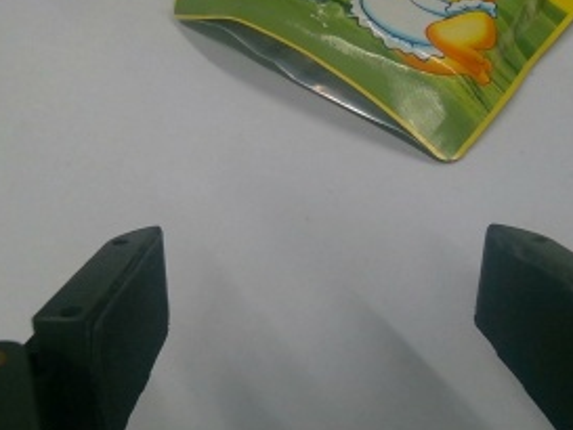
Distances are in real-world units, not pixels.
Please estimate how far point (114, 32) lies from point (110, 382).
approx 7.3 inches
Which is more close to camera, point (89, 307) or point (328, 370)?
Point (89, 307) is nearer the lens.
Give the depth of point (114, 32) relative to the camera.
Estimated at 8.2 inches.
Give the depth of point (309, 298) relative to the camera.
Around 5.2 inches.
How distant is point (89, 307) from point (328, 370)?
About 2.9 inches.
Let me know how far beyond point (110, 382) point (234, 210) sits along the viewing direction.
Point (234, 210) sits 3.3 inches further back.
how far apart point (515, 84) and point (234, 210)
Roughly 4.5 inches.
